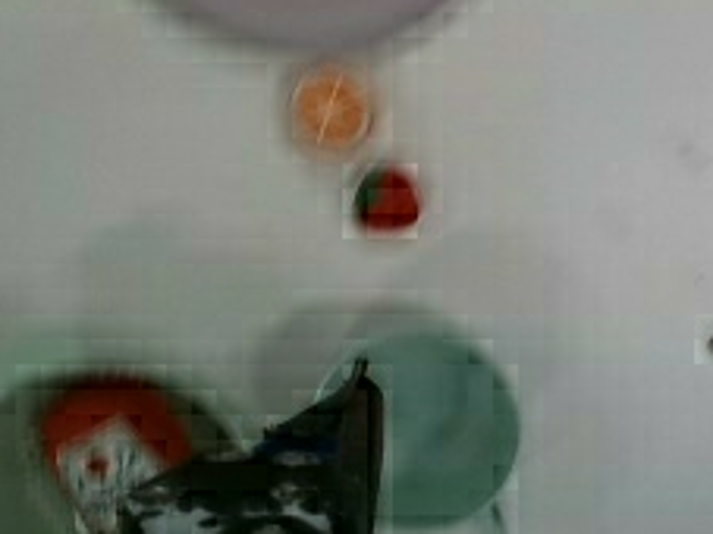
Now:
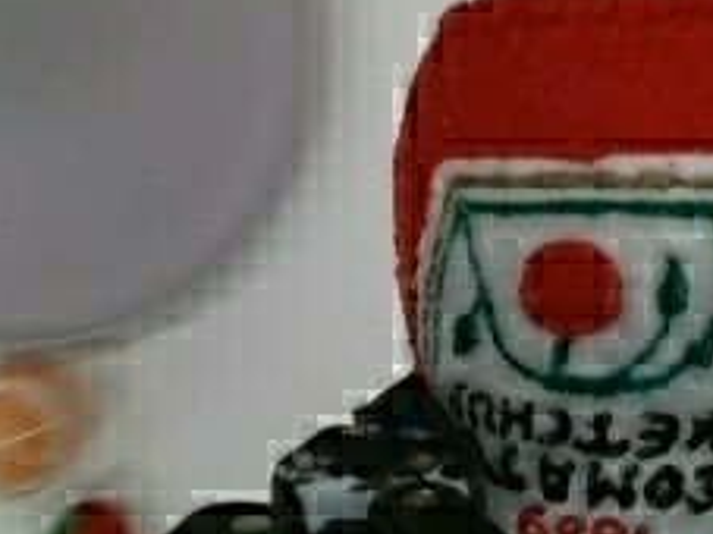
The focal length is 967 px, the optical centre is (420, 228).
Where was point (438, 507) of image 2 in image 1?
on the gripper
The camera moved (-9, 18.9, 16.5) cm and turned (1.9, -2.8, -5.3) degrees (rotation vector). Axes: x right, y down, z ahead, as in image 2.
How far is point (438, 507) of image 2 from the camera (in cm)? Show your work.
Match in image 1: it moves with the camera, so can't triangulate
Depth by eye ≈ 10.8 cm
